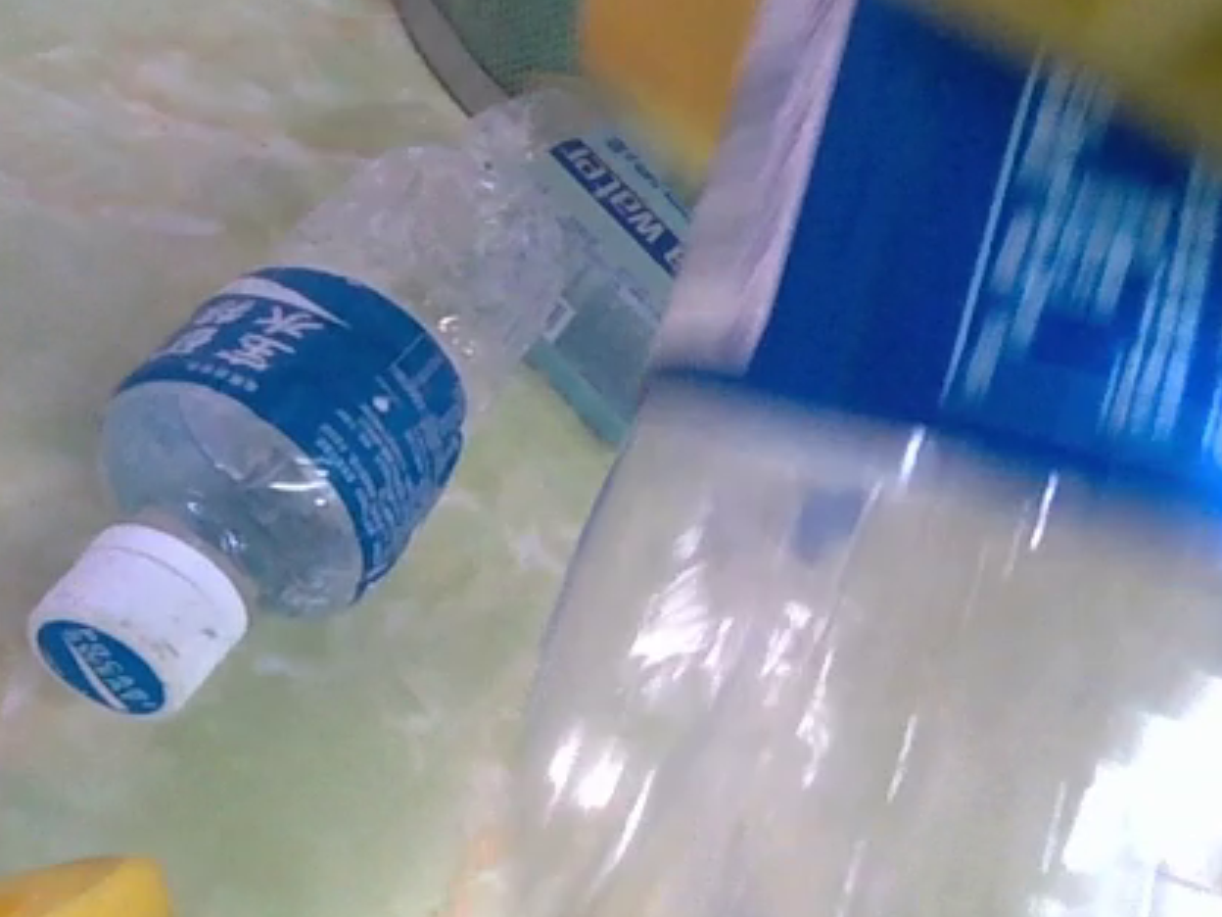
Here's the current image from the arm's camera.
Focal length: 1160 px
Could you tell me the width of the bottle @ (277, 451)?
6.1 cm
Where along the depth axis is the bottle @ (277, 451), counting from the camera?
21.3 cm
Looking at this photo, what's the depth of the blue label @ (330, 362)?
22.6 cm
